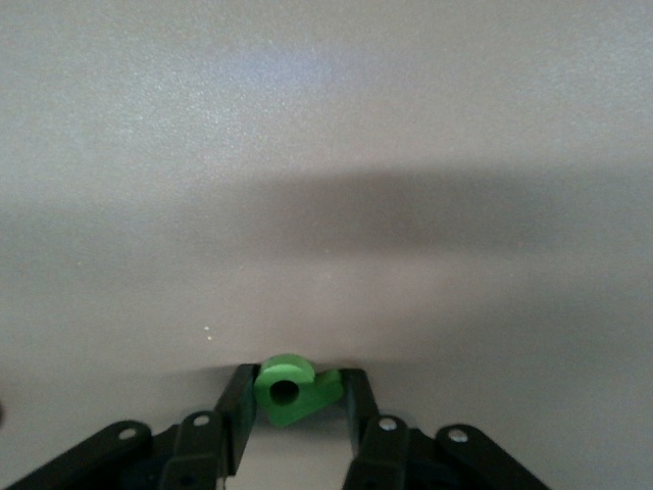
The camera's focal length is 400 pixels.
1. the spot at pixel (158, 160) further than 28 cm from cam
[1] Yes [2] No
2
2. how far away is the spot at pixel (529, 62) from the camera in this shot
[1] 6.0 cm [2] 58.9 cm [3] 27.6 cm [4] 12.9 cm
4
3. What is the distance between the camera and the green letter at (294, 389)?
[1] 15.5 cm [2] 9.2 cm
1
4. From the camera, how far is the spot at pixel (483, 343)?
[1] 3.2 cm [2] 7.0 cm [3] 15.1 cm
3
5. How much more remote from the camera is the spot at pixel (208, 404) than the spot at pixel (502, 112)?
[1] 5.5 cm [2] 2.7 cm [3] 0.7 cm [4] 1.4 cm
2
